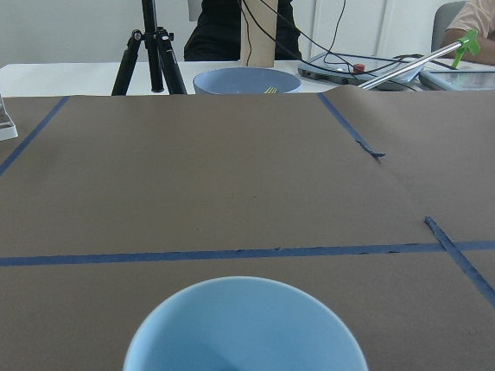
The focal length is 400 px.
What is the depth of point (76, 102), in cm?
60.9
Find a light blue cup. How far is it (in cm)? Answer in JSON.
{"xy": [252, 325], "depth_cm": 18.9}
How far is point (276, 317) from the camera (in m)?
0.18
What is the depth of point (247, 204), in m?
0.37
